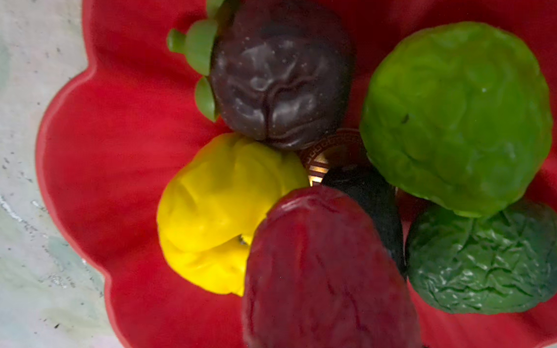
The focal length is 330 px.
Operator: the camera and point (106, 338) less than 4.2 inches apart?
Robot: No
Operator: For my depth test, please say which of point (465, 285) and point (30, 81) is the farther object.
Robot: Point (30, 81)
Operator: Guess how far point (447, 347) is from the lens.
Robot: 7.1 inches
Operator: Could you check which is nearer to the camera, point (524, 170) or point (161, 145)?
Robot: Point (524, 170)
